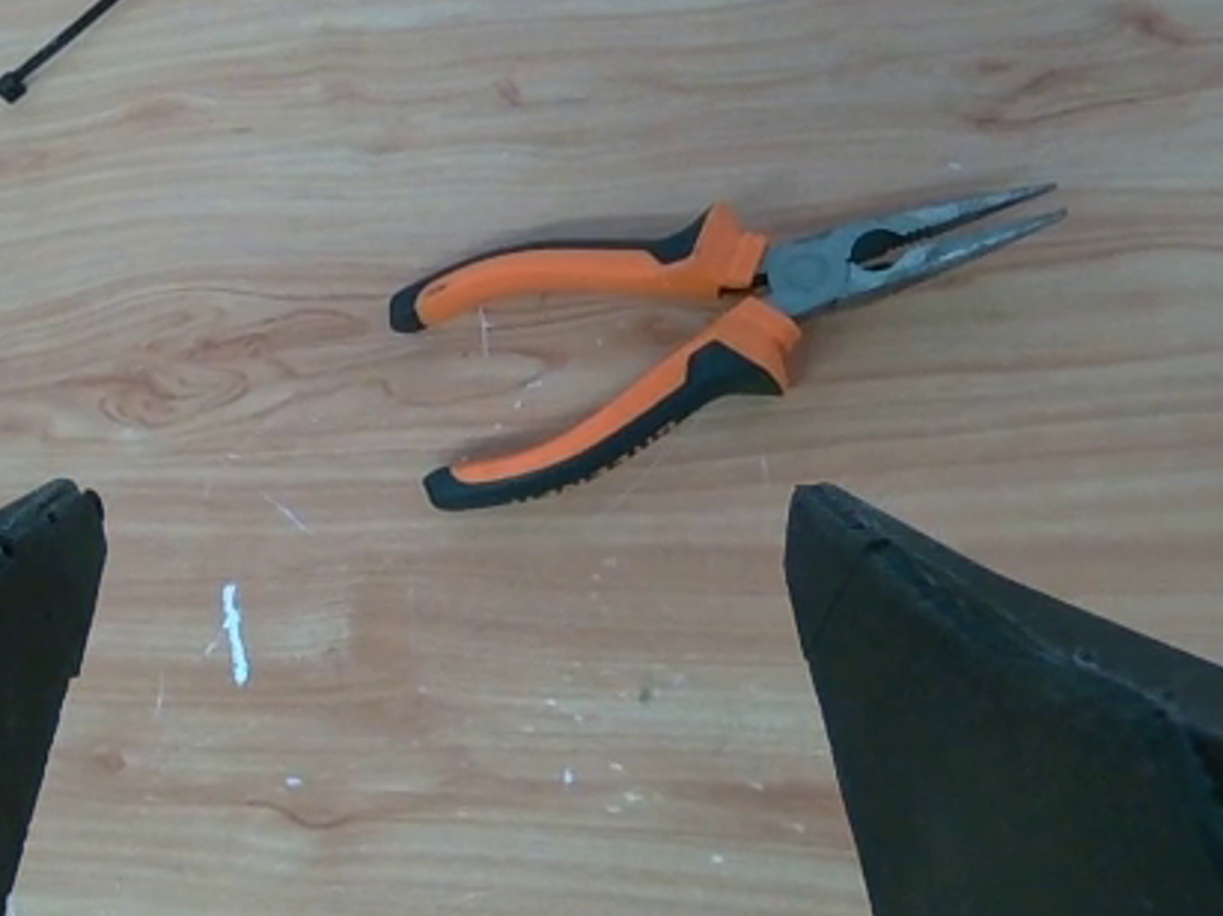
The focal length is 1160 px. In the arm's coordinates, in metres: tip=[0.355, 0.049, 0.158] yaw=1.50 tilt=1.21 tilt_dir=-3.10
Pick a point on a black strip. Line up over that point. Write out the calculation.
Black strip: pixel (10, 84)
Spot straight below the gripper: (590, 622)
Offset right in the picture: about -0.181 m
Offset up in the picture: about 0.176 m
Picture right, in the arm's axes = (cos(yaw), sin(yaw)) = (cos(1.50), sin(1.50)) = (0.071, 0.997)
Picture up, in the arm's axes = (-sin(yaw), cos(yaw)) = (-0.997, 0.071)
Move = offset right * picture right + offset up * picture up = -0.181 * (0.071, 0.997) + 0.176 * (-0.997, 0.071) = (-0.188, -0.168) m
New position = tip + move = (0.355, 0.049) + (-0.188, -0.168) = (0.167, -0.119) m
Distance to move = sqrt((-0.188)^2 + (-0.168)^2) = 0.252 m
Lined up before the move (within 0.02 m)? 0.252 >= 0.02, so no
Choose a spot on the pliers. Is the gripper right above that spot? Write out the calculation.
Pliers: pixel (784, 284)
Spot straight below the gripper: (590, 622)
Offset right in the picture: about 0.052 m
Offset up in the picture: about 0.075 m
Picture right, in the arm's axes = (cos(yaw), sin(yaw)) = (cos(1.50), sin(1.50)) = (0.071, 0.997)
Picture up, in the arm's axes = (-sin(yaw), cos(yaw)) = (-0.997, 0.071)
Move = offset right * picture right + offset up * picture up = 0.052 * (0.071, 0.997) + 0.075 * (-0.997, 0.071) = (-0.071, 0.057) m
New position = tip + move = (0.355, 0.049) + (-0.071, 0.057) = (0.284, 0.106) m
Distance to move = sqrt((-0.071)^2 + 0.057^2) = 0.091 m
Lined up (within 0.02 m)? 0.091 >= 0.02, so no
